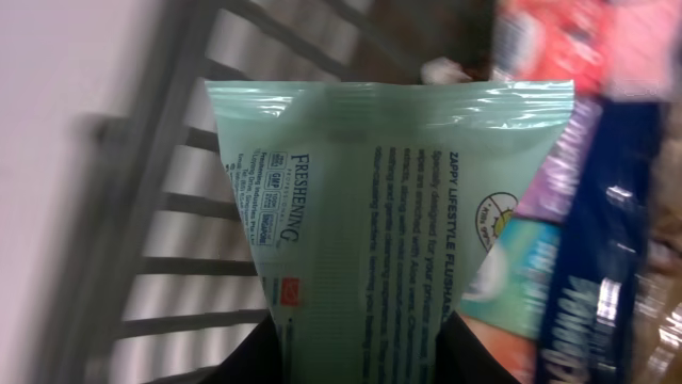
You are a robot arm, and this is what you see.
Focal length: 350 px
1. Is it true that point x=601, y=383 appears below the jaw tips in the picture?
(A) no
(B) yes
(B)
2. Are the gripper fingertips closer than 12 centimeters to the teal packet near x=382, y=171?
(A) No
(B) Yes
(B)
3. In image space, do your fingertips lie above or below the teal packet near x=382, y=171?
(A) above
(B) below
(B)
